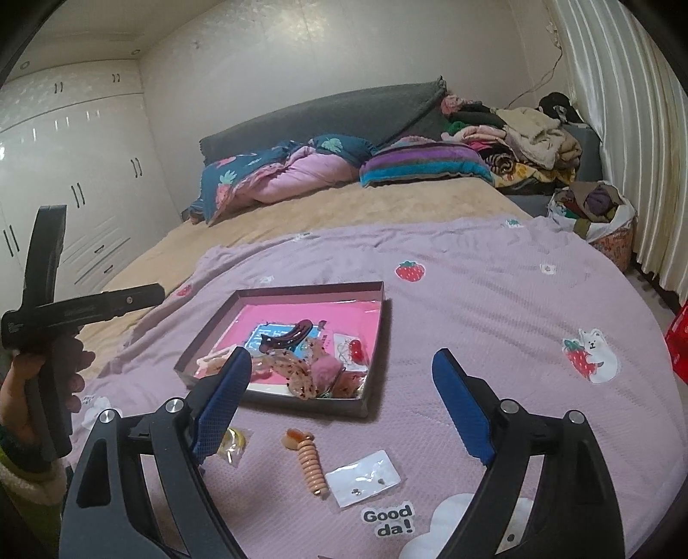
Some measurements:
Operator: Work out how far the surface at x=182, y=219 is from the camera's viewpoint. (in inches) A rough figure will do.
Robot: That's 92 in.
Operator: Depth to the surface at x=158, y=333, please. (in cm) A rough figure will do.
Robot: Depth: 48 cm.
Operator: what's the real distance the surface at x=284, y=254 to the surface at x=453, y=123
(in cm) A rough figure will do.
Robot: About 156 cm apart.
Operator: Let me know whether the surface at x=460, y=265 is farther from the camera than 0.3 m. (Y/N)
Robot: Y.
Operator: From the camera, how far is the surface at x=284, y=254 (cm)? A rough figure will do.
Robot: About 68 cm.
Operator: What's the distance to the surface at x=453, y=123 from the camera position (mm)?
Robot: I'd estimate 1446 mm.
